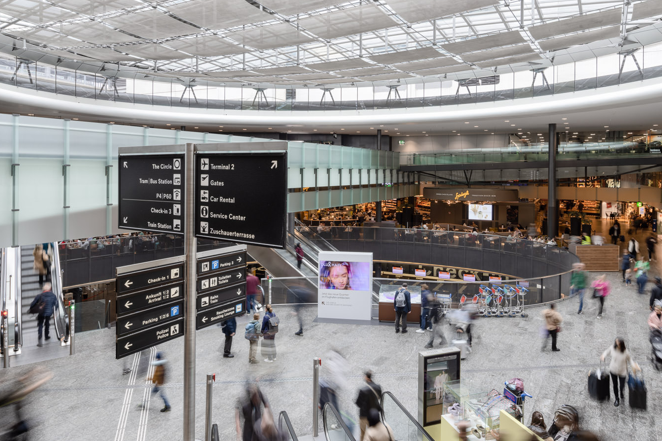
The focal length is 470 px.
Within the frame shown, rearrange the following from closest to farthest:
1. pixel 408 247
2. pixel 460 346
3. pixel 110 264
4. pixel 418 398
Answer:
pixel 418 398 < pixel 460 346 < pixel 110 264 < pixel 408 247

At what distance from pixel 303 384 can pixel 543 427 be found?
4.74 meters

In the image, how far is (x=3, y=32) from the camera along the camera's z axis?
16.9 meters

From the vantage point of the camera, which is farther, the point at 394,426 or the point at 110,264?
the point at 110,264

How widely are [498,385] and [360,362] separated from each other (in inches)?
125

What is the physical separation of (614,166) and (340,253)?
2736 cm

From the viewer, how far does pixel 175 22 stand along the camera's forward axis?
15523 mm

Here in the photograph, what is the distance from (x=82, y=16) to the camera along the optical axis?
15.1 metres

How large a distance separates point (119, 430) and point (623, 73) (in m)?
22.6

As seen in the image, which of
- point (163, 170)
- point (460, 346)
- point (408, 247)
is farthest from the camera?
point (408, 247)

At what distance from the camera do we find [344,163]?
27225 millimetres

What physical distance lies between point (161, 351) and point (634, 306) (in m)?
14.5

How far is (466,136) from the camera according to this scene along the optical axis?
133 feet

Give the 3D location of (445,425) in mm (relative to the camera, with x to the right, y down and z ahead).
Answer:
(1831, 3248, 7245)

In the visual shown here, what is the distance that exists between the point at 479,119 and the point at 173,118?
763 inches

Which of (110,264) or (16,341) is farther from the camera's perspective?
(110,264)

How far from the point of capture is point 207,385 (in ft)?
23.1

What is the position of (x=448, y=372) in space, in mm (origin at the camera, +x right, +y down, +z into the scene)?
(2044, 2641, 7918)

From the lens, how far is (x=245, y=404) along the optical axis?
662 centimetres

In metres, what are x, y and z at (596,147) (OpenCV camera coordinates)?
(18.72, -5.16, 31.56)

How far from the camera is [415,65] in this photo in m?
21.5

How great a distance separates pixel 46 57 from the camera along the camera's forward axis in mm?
23560

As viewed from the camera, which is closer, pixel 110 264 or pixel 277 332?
pixel 277 332
